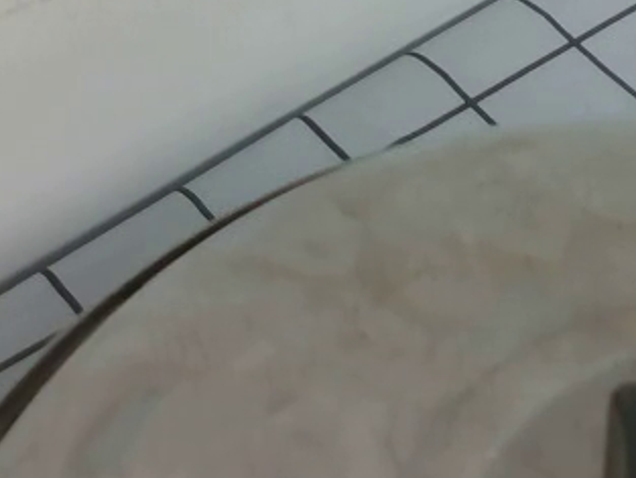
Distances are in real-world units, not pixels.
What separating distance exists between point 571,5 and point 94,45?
0.232m

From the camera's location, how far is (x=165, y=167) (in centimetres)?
45.7

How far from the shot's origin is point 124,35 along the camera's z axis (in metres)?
0.397

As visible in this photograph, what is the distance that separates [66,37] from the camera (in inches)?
14.97

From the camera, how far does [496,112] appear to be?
0.491 metres

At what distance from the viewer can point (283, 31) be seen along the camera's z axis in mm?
449

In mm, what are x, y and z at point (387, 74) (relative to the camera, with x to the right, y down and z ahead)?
(29, -69, 507)

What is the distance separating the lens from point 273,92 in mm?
469

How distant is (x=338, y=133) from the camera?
19.19 inches

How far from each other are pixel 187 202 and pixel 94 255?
4.1cm

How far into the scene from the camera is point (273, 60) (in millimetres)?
457

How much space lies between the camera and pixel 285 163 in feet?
1.569

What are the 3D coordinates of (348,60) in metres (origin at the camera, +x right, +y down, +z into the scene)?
(0.012, -0.072, 0.487)

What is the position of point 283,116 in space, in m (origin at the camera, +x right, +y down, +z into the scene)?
(-0.014, -0.049, 0.487)
